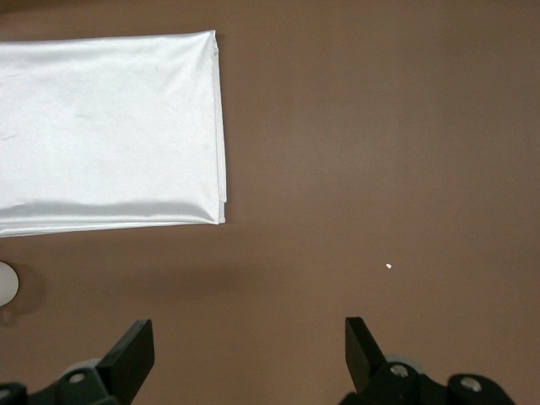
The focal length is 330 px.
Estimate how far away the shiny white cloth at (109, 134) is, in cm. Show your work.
Actual size ~ 34.9 cm
Edge pixels: (104, 37), (114, 227)
Apparent size = sqrt((114 - 104)**2 + (227 - 37)**2) = 190 px
Depth = focal length * actual size / apparent size = 330 * 34.9 / 190 = 60.6 cm
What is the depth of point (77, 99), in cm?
60.1
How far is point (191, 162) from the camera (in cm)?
60.2
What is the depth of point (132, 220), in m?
0.604
